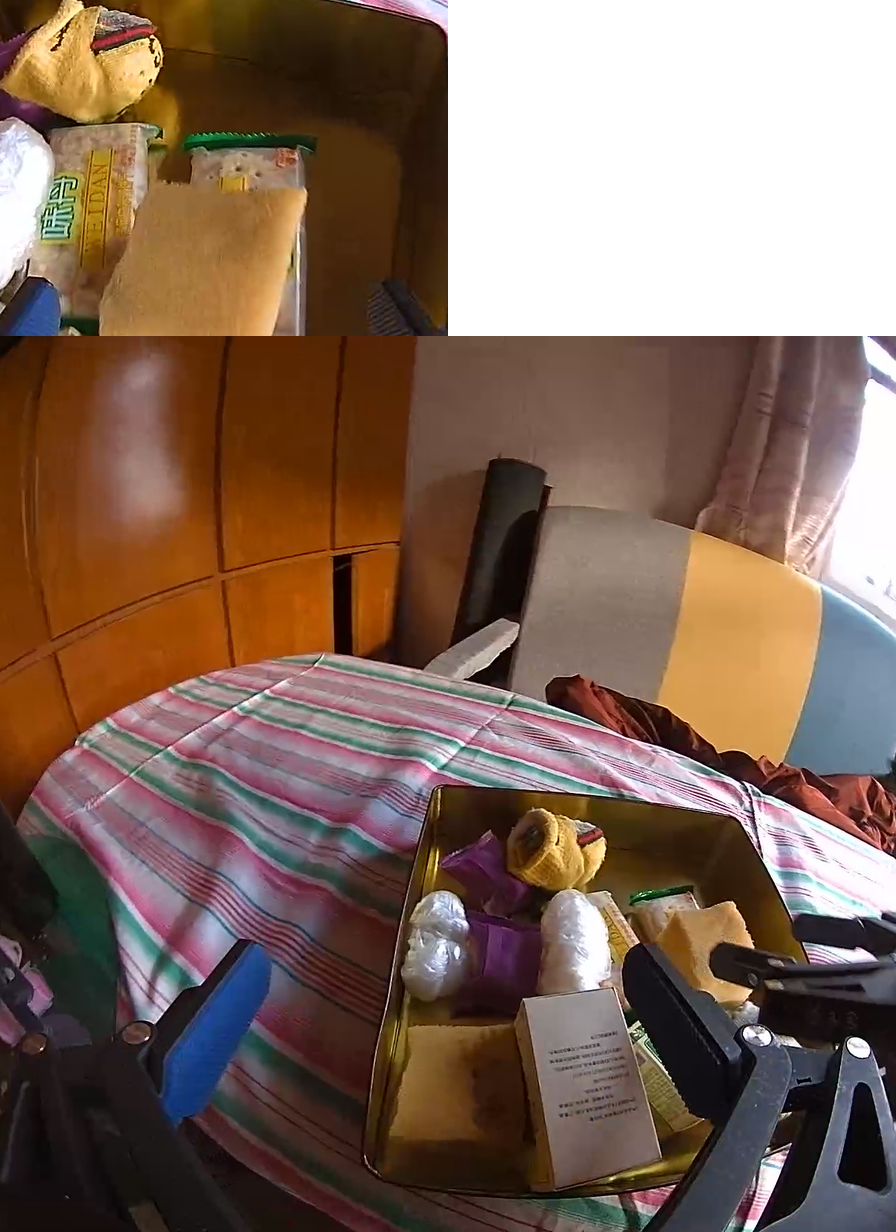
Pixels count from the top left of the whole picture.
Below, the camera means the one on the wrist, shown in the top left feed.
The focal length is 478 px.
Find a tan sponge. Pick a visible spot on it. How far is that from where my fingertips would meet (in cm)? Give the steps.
Where the fingertips would meet: at (217, 281), depth ≈ 12.9 cm
Tan sponge: at (205, 284), depth ≈ 14.3 cm
Forward = object depth − fingertip depth = 14.3 − 12.9 = 1.4 cm
Right of the fingertips ≈ -0.4 cm
Down from the fingertips ≈ 0.5 cm
Straight-line distance = √(forward² + right² + down²) = √(1.4² + (-0.4)² + 0.5²) = 1.5 cm
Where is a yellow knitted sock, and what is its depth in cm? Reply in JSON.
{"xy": [88, 67], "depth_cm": 21.8}
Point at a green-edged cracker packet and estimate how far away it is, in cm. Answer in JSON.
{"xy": [251, 164], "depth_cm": 20.7}
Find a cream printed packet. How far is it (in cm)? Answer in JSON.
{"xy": [92, 206], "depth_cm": 19.8}
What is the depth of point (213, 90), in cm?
25.7
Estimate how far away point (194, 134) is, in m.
0.225
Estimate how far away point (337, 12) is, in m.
0.217
